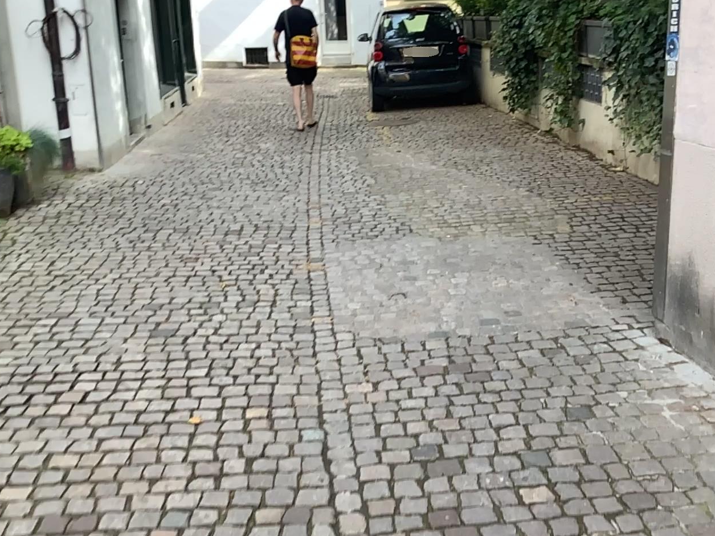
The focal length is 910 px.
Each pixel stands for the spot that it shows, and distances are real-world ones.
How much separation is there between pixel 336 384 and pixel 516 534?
4.09 feet

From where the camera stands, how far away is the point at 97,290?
16.4 ft

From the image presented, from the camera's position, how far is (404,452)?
3121mm

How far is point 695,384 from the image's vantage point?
137 inches

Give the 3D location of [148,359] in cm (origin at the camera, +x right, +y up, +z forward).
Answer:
(-92, -40, 402)

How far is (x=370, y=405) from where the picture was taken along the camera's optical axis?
11.5ft

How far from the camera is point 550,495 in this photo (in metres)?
2.79

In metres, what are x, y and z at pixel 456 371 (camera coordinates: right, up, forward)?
(0.41, -0.43, 3.76)

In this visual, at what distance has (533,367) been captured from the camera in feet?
12.3

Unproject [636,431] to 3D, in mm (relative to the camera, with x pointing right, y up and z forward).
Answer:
(962, -565, 3151)

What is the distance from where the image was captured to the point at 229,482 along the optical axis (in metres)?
2.96

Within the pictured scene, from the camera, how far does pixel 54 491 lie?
115 inches

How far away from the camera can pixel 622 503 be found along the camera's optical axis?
2.72m
